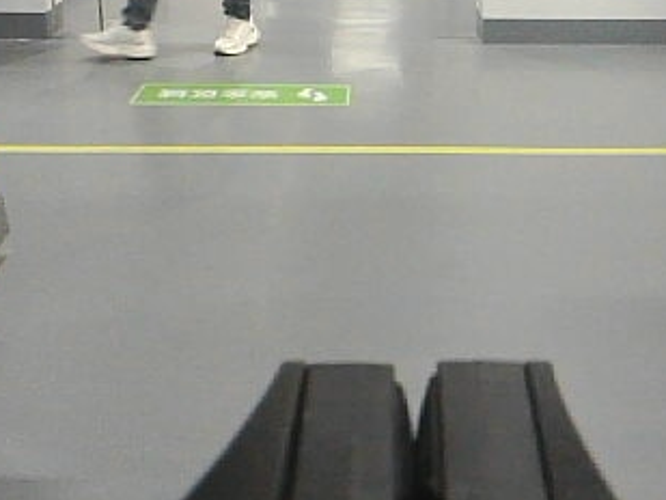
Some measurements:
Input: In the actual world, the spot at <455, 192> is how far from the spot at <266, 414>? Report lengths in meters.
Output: ~2.61 metres
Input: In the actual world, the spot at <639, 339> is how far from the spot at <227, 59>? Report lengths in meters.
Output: ~2.40 metres
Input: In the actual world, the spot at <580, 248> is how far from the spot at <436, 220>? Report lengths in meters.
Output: ~0.36 metres
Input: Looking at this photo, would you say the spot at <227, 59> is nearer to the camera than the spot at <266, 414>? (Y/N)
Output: N
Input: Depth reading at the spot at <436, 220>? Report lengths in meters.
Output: ~2.54 metres
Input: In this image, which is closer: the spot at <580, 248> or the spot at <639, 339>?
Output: the spot at <639, 339>
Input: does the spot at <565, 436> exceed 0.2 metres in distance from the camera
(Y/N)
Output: N
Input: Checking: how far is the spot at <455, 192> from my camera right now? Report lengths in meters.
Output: ~2.70 metres
